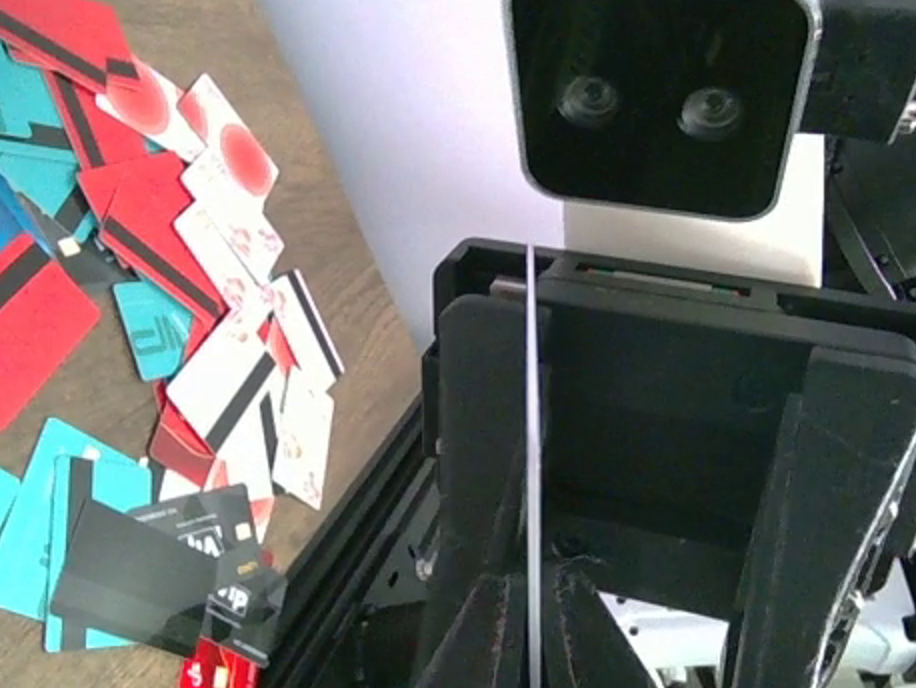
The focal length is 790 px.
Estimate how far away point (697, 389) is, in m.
0.14
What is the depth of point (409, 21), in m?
0.66
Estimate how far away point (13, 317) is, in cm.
35.6
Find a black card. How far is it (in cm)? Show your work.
Position in the image: (135, 585)
Opposite edges: (118, 635), (153, 531)
Size in the image = sqrt((153 - 118)^2 + (635 - 531)^2) = 110 px
True size ≈ 5.1 cm
Distance from the camera = focal length * true size / size in the image = 790 * 5.1 / 110 = 36.6 cm
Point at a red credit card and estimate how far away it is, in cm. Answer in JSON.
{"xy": [215, 675], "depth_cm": 40.7}
